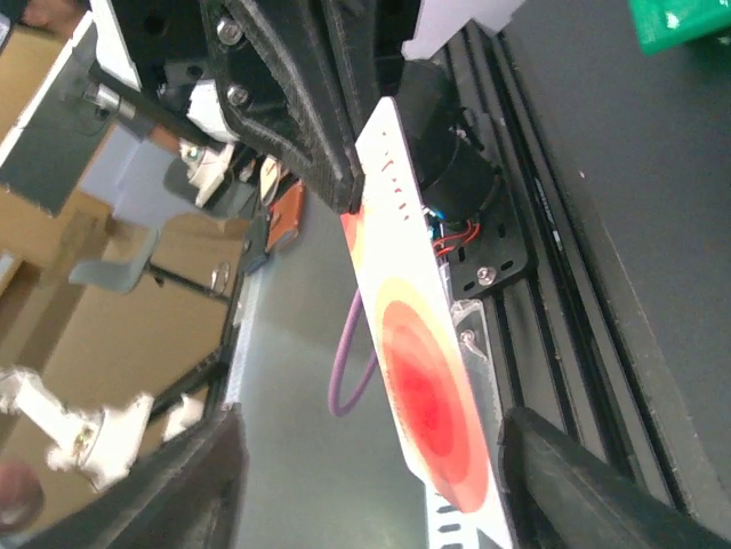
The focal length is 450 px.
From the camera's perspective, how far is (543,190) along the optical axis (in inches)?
14.19

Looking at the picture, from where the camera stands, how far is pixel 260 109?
14.6cm

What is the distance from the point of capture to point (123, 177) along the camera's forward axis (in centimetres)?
335.9

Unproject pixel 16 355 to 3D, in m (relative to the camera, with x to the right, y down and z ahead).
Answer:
(-2.176, 0.500, 2.791)

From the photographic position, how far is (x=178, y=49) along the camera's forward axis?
0.487 ft

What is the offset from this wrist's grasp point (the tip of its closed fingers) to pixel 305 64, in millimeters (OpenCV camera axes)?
(-16, -83, 9)

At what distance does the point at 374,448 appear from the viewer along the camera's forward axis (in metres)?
0.37

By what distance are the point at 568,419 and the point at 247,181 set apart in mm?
1137

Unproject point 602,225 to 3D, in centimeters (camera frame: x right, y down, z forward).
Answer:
(16.3, -3.4, 29.9)

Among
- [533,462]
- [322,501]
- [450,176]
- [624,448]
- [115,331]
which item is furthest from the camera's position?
[115,331]

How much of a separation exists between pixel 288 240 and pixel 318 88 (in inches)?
24.49

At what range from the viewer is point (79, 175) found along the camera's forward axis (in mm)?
813

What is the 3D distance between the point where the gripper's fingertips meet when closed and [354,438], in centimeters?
32.3

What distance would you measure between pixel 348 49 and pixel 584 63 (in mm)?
362

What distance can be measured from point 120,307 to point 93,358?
34.0 centimetres

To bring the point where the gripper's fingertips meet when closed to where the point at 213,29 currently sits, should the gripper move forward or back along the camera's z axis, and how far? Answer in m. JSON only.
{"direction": "forward", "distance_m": 0.030}

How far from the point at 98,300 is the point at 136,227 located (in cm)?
77.9

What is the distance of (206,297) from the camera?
9.352 feet

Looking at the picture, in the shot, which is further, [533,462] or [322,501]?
[322,501]

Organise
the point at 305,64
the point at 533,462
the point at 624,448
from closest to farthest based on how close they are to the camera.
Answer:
the point at 533,462 < the point at 305,64 < the point at 624,448

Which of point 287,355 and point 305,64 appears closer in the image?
point 305,64

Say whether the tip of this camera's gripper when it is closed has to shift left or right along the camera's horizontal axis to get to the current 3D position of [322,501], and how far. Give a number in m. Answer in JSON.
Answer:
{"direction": "left", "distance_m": 0.037}

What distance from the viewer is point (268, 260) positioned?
2.502 feet

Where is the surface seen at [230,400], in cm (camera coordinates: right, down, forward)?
(-18.8, 18.0, 64.2)

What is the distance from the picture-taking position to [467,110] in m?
0.48

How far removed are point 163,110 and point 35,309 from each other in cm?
316.6

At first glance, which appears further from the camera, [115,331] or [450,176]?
[115,331]
